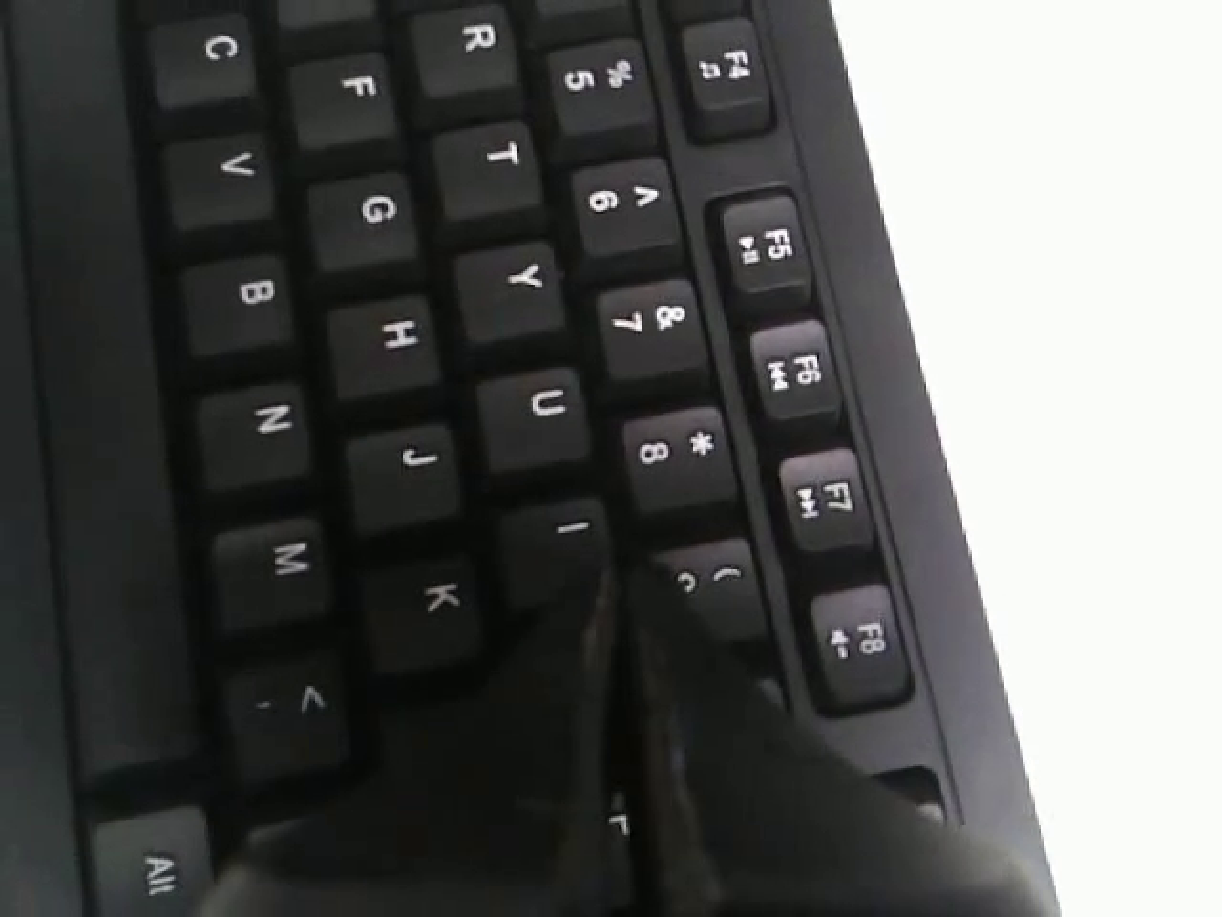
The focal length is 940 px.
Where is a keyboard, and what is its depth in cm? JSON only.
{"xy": [485, 316], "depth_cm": 13.5}
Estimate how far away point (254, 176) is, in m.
0.137
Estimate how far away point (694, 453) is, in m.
0.132
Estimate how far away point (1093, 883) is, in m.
0.144
